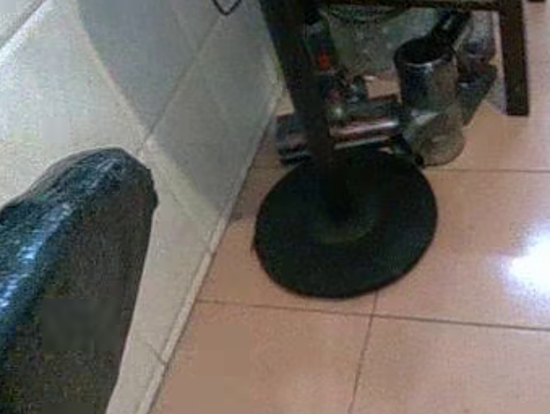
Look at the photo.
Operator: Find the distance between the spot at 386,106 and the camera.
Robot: The spot at 386,106 sits about 1.058 meters away.
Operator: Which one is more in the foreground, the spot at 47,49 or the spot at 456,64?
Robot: It looks like the spot at 47,49 is nearer.
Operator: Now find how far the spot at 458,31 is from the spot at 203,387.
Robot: The distance is about 0.623 meters.
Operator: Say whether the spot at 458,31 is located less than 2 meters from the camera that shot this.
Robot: Yes
